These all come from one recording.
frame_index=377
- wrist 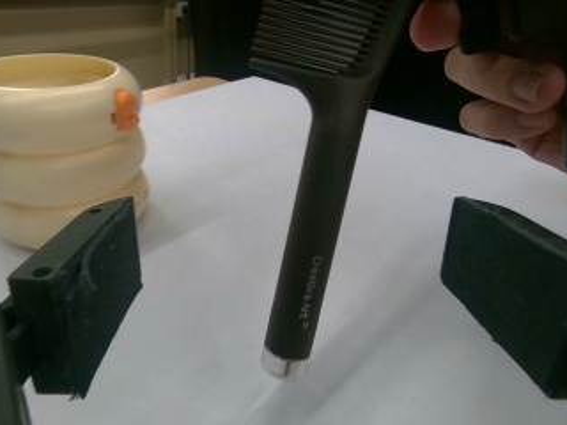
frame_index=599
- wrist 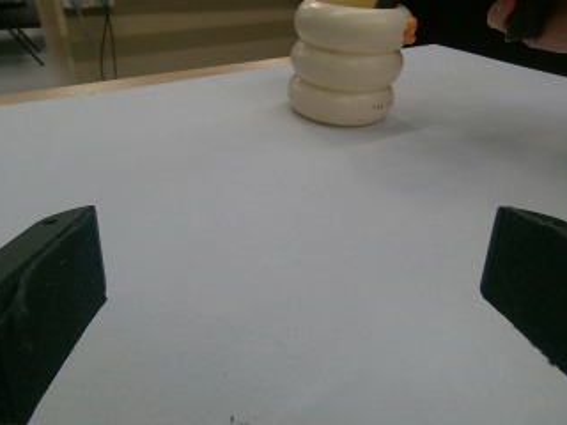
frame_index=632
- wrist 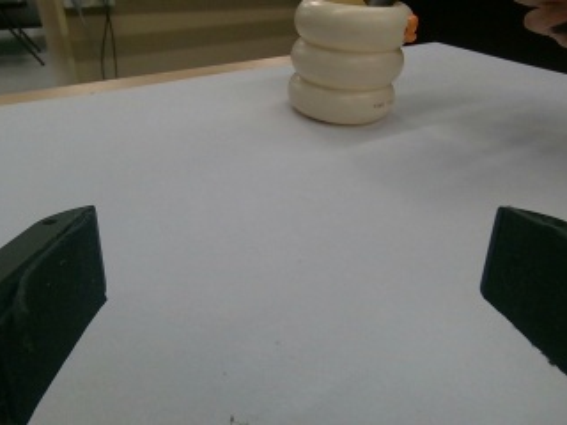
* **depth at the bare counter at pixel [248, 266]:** 20.1 centimeters
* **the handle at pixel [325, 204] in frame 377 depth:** 13.7 centimeters
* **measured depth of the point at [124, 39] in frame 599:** 140.2 centimeters
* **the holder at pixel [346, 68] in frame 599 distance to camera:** 32.9 centimeters
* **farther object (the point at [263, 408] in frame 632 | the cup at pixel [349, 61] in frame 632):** the cup at pixel [349, 61] in frame 632
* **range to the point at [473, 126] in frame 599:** 39.6 centimeters
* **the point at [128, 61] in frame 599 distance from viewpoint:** 144.6 centimeters
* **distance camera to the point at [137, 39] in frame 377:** 158.9 centimeters
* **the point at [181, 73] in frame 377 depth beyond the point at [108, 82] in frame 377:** 159.4 centimeters
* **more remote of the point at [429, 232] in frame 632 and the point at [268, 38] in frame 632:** the point at [268, 38] in frame 632
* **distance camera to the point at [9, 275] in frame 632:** 5.8 centimeters
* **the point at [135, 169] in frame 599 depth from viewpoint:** 27.0 centimeters
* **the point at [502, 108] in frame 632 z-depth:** 43.9 centimeters
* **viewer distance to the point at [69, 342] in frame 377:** 6.7 centimeters
